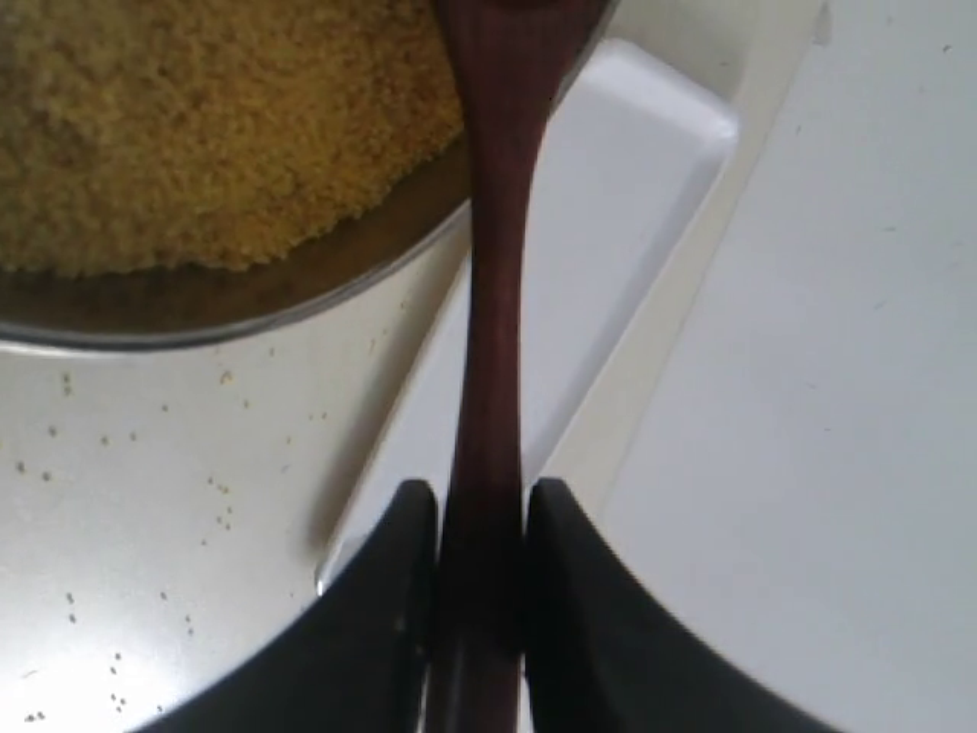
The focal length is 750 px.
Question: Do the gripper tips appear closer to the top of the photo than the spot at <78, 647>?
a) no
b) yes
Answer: b

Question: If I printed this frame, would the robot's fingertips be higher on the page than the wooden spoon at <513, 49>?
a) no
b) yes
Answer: a

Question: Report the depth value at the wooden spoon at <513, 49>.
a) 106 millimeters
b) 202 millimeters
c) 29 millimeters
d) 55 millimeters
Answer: a

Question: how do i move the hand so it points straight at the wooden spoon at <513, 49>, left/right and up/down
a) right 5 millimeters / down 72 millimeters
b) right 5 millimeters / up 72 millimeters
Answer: b

